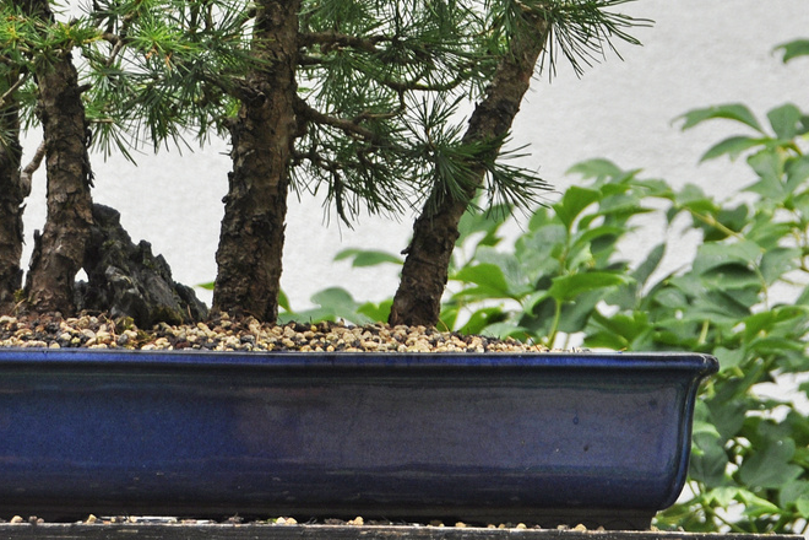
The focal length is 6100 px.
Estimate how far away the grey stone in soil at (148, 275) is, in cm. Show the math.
Edges: (92, 206), (205, 319)
True size ≈ 9.1 cm
Size in pixels = √((205 - 92)² + (319 - 206)²) = 160 px
Distance from the camera = focal length × true size / size in pixels = 6100 × 9.1 / 160 = 346.9 cm
